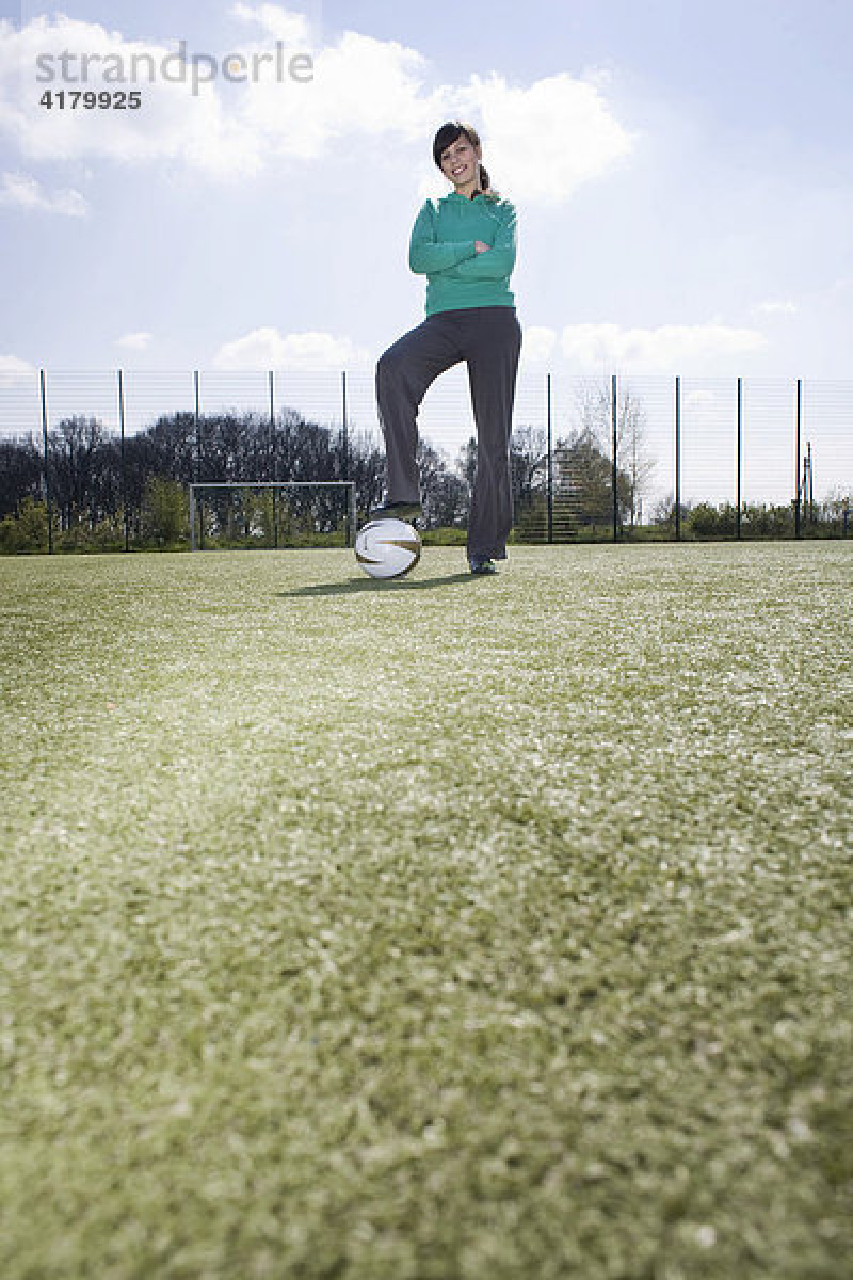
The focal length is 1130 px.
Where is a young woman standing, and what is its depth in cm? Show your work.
Pixel: (457, 336)
Opposite edges: (465, 126), (470, 566)
Size in pixels = sqrt((470 - 465)^2 + (566 - 126)^2) = 440 px
True size ≈ 169.0 cm
Distance = focal length * true size / size in pixels = 1130 * 169.0 / 440 = 434.0 cm
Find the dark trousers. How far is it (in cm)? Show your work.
Pixel: (487, 402)
Opposite edges: (446, 312), (472, 555)
Size in pixels = sqrt((472 - 446)^2 + (555 - 312)^2) = 244 px
True size ≈ 94.3 cm
Distance = focal length * true size / size in pixels = 1130 * 94.3 / 244 = 436.7 cm
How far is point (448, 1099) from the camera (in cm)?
216.0
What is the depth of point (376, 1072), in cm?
217.1
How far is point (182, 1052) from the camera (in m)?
2.182
